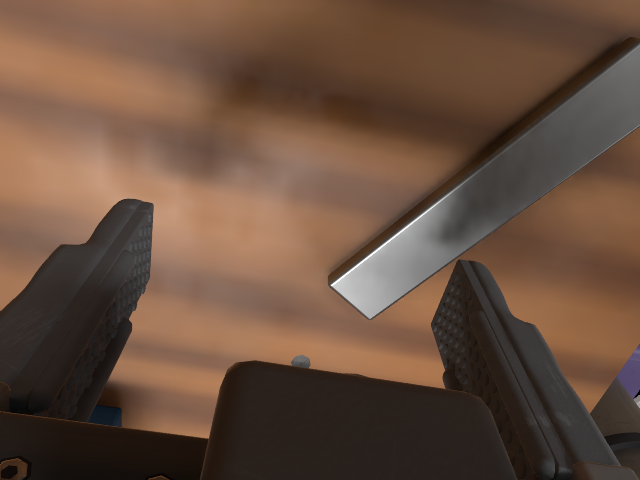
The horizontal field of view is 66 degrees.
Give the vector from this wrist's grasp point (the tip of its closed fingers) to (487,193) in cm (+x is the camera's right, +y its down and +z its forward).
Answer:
(6.8, -2.6, 2.6)

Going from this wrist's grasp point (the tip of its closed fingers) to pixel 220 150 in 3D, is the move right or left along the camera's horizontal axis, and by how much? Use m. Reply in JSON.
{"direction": "left", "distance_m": 0.032}

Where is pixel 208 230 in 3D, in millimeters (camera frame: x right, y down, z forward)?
(-45, -4, 200)

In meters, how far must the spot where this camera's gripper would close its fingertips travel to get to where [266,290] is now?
0.061

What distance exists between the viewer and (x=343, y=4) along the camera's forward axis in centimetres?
15.8

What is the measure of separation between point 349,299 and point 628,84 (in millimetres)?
127

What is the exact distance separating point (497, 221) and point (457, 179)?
24mm

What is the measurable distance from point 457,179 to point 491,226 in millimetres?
25

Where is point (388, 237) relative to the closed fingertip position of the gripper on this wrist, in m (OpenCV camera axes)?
(0.033, -0.010, 0.036)

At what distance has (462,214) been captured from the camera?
188mm

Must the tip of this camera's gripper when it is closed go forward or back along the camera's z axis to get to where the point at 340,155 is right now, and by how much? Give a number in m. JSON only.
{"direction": "forward", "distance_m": 0.026}

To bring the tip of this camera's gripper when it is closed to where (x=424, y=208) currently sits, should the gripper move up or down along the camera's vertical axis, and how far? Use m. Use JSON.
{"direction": "up", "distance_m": 0.021}

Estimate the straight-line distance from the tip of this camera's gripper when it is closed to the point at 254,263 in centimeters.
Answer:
5.5

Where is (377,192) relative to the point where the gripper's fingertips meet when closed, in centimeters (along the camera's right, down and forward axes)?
(2.8, -2.8, 3.4)

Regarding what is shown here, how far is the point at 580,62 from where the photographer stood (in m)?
0.168

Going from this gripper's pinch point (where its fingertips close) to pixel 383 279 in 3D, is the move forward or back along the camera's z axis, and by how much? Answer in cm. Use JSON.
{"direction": "forward", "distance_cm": 4.5}

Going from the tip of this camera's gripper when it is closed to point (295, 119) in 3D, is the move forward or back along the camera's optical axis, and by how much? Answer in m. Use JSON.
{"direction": "forward", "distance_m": 0.019}

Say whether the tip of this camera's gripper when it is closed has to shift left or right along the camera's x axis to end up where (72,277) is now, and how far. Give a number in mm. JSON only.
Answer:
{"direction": "left", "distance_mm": 49}

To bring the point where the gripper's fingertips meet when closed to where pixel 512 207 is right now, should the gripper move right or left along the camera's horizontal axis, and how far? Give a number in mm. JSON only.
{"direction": "right", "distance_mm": 79}

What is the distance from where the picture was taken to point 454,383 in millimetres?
139
